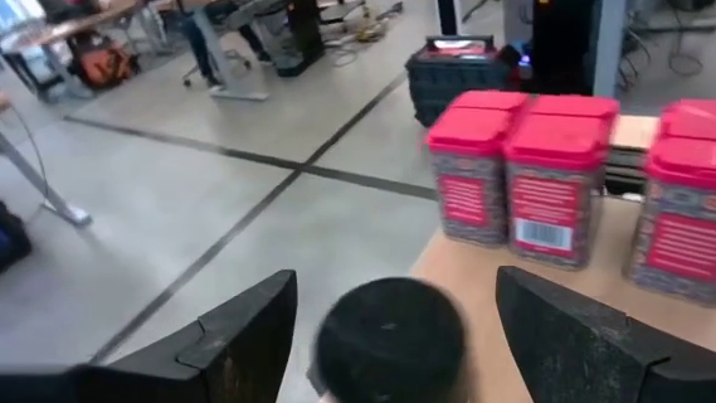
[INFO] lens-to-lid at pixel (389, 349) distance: 0.11 m.
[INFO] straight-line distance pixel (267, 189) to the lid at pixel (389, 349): 2.17 m.
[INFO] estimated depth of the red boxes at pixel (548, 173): 0.21 m.
